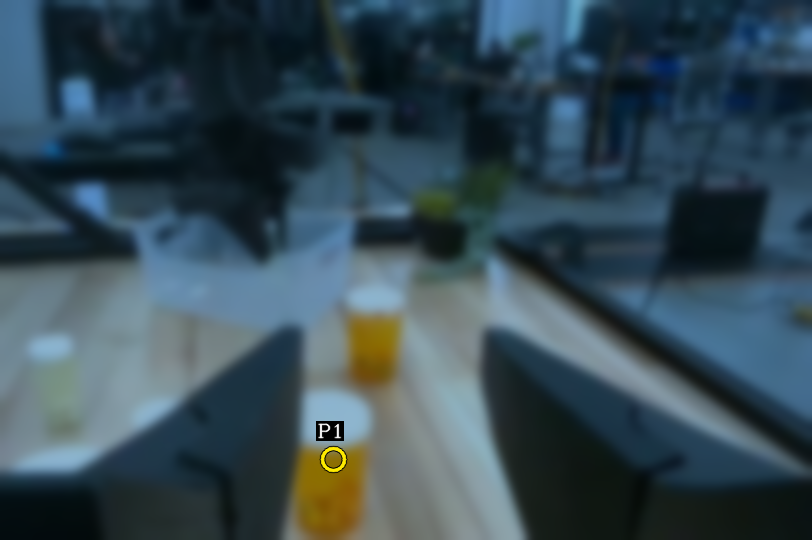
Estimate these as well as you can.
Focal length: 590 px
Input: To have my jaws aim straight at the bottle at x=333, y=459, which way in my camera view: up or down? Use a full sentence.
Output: Per the wrist feed, pointing the jaws at the bottle at x=333, y=459 needs a move down.
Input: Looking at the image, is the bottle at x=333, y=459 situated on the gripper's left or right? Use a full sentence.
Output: Relative to the gripper, the bottle at x=333, y=459 is on the left.
